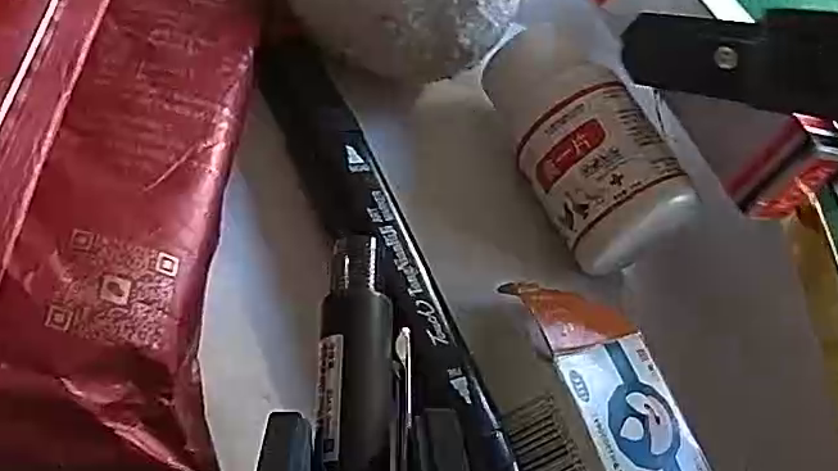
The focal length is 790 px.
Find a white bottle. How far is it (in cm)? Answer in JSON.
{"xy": [601, 153], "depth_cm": 16.7}
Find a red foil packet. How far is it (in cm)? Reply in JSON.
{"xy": [55, 191], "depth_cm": 13.0}
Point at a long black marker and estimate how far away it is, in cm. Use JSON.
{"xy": [350, 166], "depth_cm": 16.7}
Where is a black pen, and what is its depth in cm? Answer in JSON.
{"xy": [357, 348], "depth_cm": 12.9}
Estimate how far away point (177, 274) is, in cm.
13.3
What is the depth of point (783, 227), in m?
0.182
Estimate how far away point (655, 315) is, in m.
0.190
